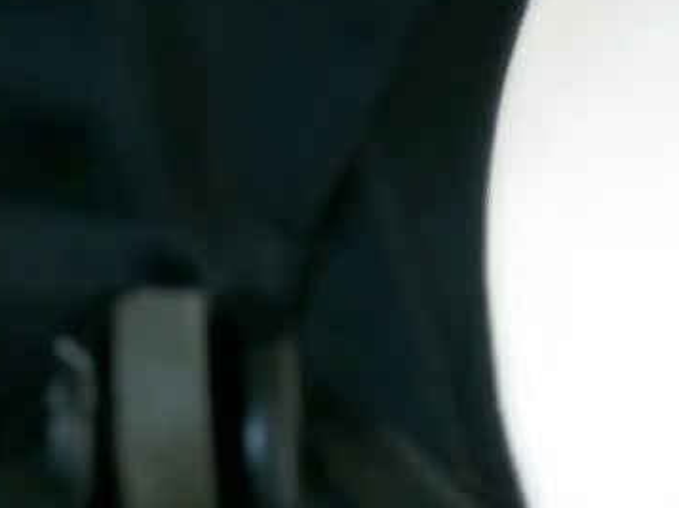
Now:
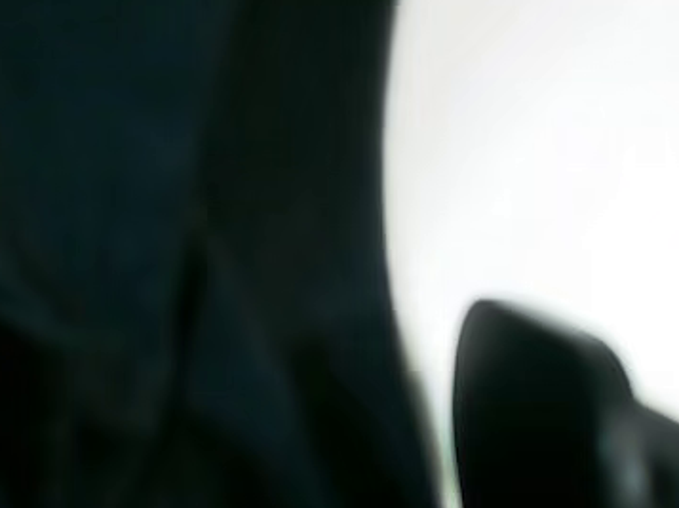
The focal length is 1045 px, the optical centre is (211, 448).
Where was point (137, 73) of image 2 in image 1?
out of view
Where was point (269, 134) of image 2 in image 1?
[456, 53]
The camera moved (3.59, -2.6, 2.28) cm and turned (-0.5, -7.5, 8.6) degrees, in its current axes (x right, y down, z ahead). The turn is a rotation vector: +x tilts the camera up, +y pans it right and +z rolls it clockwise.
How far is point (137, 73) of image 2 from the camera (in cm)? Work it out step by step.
In image 1: out of view, so can't triangulate
Depth by eye ≈ 11.0 cm
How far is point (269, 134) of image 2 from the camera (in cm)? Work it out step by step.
In image 1: (456, 53)
Lens distortion: small
With the camera's turn undone = (456, 53) rotated by (0.5, 7.5, -8.6) degrees = (540, -16)
Shift in x = 540 - 269 = 271 px
Pixels from centre = 540 - 211 = 329 px
Depth = (focal length · move right - pixels from centre · move ahead) / shift = (1045 · 3.59 - 329 · 2.28) / 271 = (3751.55 - 750.12) / 271 = 3001.43 / 271 = 11.1 cm
